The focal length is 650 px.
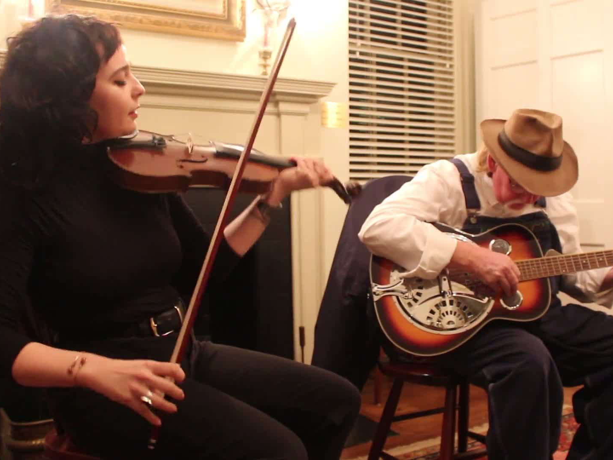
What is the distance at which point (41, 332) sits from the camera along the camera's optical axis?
1.09m

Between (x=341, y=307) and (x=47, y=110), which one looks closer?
(x=47, y=110)

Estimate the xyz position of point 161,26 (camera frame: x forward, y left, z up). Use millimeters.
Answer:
(2588, 569, 802)

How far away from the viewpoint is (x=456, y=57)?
3.57m

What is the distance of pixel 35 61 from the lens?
1058 millimetres

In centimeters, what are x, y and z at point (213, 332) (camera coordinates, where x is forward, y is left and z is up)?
(294, 42, -46)

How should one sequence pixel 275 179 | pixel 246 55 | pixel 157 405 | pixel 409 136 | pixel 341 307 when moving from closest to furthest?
pixel 157 405 < pixel 275 179 < pixel 341 307 < pixel 246 55 < pixel 409 136

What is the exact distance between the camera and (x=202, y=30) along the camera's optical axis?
267 centimetres

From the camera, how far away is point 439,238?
157 centimetres

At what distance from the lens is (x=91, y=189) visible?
1.08 meters

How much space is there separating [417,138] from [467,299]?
1966mm

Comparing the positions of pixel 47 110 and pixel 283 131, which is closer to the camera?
pixel 47 110

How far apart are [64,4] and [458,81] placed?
2086 mm

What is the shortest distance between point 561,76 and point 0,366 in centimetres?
282

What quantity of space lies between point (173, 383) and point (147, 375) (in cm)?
4

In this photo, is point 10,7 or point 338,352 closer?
point 338,352

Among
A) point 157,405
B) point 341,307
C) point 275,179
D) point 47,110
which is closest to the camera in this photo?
point 157,405

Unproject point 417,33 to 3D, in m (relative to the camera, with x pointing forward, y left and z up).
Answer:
(3.52, -0.61, 1.08)

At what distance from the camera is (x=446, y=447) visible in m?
1.61

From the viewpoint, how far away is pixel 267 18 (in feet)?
9.05

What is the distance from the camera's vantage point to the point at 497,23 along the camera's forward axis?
130 inches

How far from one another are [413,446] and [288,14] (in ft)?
6.12

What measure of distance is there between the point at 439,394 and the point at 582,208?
1074 mm
